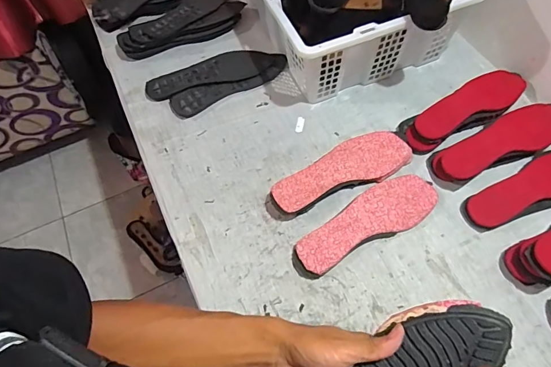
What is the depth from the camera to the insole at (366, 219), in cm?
63.7
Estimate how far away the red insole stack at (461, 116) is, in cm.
72.8
